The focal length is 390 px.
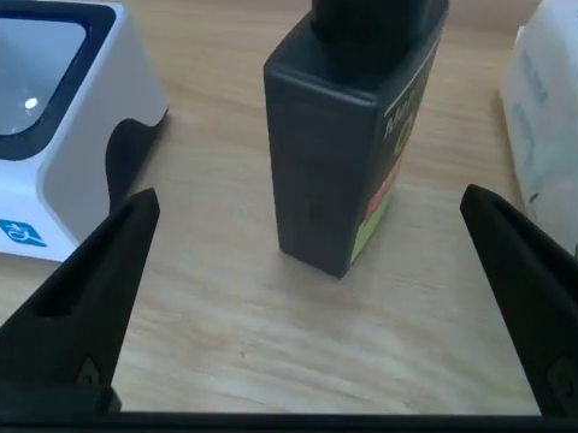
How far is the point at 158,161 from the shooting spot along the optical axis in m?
0.230

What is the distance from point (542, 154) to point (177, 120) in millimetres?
202

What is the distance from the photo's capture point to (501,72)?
275mm

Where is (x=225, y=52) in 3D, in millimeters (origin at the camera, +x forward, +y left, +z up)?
(294, 47, 123)

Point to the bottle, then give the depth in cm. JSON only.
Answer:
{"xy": [340, 156], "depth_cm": 11.6}

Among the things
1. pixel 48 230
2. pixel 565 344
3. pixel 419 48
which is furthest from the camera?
pixel 48 230

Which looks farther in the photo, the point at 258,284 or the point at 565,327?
the point at 258,284

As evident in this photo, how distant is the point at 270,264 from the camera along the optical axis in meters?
0.192

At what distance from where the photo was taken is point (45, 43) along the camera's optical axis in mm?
182

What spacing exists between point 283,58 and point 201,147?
14.2cm

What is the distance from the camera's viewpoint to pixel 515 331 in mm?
94

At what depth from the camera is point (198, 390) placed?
0.522 feet

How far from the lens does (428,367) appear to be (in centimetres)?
16.5

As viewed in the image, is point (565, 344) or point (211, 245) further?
point (211, 245)

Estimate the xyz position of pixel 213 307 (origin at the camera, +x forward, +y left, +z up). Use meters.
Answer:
(0.179, 0.034, -0.041)

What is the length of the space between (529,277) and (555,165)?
4.05 inches

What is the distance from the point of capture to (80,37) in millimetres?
180

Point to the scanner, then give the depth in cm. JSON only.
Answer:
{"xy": [9, 132], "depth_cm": 15.7}

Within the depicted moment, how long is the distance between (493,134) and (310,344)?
170 mm
